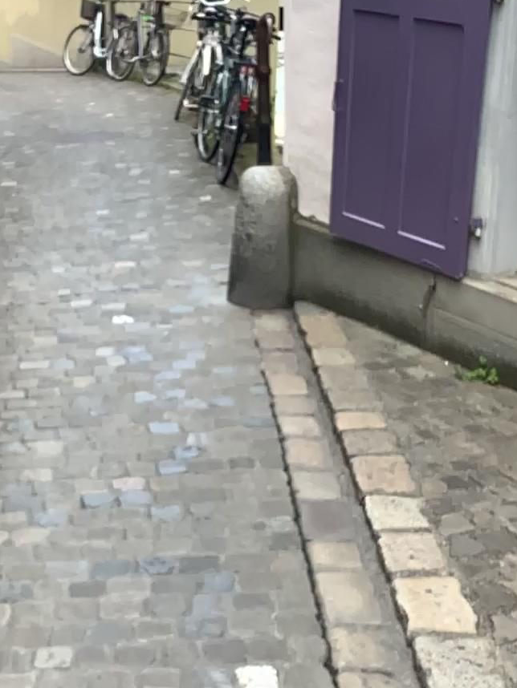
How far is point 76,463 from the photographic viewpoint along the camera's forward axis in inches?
148

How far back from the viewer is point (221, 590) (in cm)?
305

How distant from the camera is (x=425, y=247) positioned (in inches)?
178

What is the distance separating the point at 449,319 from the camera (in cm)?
449

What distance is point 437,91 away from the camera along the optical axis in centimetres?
433

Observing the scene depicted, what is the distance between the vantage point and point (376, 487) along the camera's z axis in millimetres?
3533

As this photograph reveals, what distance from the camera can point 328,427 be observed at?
3974 millimetres

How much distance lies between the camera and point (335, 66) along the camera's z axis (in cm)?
470

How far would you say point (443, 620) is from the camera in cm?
285
